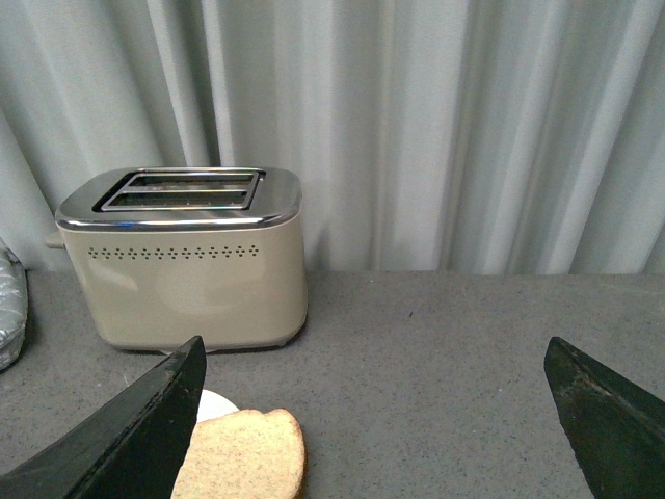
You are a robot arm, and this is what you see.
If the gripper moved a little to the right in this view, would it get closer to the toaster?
no
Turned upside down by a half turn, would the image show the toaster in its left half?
no
